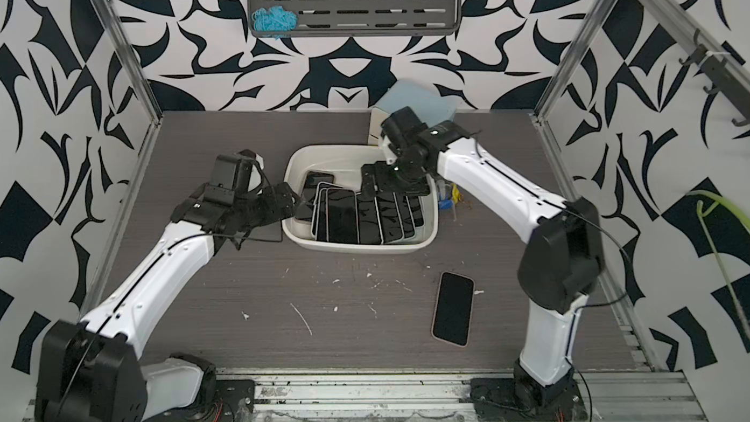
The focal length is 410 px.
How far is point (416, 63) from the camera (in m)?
1.142
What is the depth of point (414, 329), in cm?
83.8
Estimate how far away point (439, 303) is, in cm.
86.3
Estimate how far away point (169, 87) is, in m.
1.183
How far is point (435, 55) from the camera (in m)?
1.123
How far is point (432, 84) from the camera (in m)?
1.194
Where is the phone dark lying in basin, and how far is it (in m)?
(305, 201), 1.009 m
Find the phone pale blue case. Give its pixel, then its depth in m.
(394, 225), 0.952 m
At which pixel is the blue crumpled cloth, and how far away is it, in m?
(275, 21), 0.922 m
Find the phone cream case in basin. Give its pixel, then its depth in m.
(340, 229), 0.934 m
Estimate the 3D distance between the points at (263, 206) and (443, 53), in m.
0.690
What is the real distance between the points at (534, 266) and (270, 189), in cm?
43.9
